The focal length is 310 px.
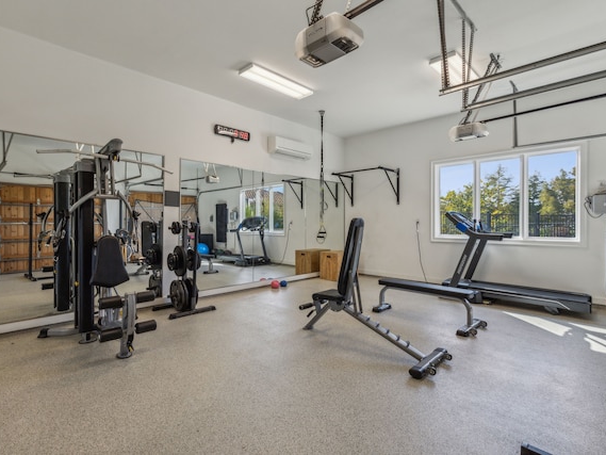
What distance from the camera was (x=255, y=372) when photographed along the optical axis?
2.50m

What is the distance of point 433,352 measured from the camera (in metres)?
2.80

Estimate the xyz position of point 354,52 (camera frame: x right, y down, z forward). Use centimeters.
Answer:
(61, -210, 376)

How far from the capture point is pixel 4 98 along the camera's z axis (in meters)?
3.14

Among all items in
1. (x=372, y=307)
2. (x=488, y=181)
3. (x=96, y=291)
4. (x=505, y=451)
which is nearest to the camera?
(x=505, y=451)

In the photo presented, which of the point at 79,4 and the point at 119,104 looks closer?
the point at 79,4

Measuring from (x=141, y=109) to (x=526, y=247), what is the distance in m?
6.21

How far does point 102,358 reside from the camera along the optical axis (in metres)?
2.70

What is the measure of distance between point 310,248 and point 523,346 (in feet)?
14.6

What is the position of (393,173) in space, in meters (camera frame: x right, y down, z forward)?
(1.92, -1.16, 6.69)

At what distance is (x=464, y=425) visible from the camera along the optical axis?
1.89 m

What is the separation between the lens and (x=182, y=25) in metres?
3.21

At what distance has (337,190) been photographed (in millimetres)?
7450

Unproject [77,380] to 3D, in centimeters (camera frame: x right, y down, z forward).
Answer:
(-173, 117, 231)

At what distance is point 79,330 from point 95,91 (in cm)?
283

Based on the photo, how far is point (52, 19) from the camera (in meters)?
3.04

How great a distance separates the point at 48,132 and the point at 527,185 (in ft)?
22.4

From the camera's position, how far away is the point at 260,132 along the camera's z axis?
18.8ft

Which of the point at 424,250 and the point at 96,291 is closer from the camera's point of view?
the point at 96,291

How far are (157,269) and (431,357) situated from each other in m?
3.73

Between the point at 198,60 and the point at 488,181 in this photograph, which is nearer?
the point at 198,60

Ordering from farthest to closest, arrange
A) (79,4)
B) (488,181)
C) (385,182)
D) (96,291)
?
(385,182) > (488,181) > (96,291) > (79,4)

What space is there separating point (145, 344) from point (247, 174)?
3.37 meters
